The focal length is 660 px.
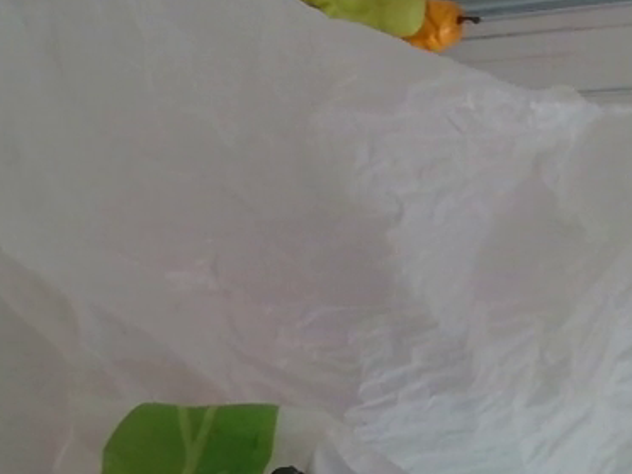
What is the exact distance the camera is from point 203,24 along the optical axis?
0.295 meters

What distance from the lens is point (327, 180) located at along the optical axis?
0.935ft

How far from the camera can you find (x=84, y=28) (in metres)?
0.257

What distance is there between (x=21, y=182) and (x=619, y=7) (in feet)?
2.277

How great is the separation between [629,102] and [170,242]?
61.6cm

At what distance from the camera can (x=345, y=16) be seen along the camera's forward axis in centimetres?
40.2

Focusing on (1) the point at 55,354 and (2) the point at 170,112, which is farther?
(2) the point at 170,112

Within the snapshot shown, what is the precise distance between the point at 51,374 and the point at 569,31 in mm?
705

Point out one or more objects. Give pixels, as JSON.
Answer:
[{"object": "film", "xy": [524, 293]}]

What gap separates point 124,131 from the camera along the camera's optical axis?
26.4 centimetres

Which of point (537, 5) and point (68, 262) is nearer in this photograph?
point (68, 262)

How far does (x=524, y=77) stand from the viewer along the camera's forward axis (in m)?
0.765

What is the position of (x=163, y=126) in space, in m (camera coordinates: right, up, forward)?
(-0.063, 0.045, 0.273)

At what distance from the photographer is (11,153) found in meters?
0.229

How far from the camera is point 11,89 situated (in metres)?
0.234

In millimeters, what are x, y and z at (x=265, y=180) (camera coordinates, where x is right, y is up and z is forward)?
(-22, 24, 285)

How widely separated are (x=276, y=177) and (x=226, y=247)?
0.037 metres

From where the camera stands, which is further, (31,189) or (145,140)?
(145,140)
